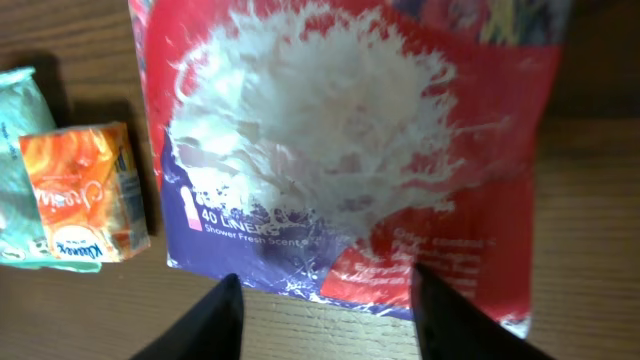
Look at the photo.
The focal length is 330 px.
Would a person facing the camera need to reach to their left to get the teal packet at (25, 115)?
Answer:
No
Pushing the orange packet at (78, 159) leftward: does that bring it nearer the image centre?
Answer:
No
